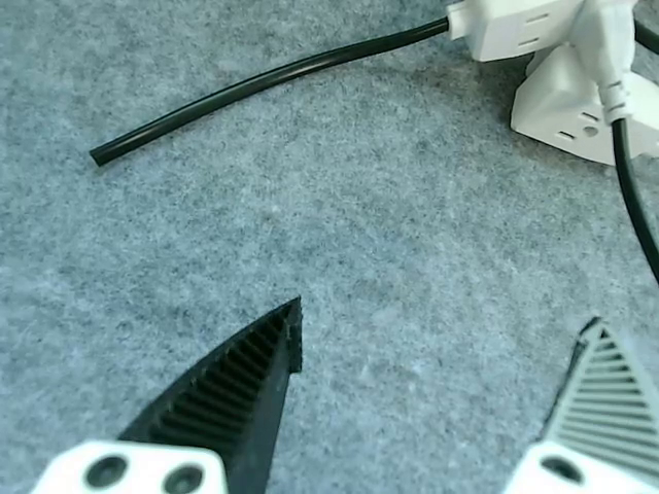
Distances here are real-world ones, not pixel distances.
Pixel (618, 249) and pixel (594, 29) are 8 cm apart.
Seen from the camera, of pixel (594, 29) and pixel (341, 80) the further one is pixel (341, 80).
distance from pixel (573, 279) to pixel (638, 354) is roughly 4 cm
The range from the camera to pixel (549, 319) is 16 cm.
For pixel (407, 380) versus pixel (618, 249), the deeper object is pixel (618, 249).
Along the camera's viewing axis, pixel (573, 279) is 17 cm out.
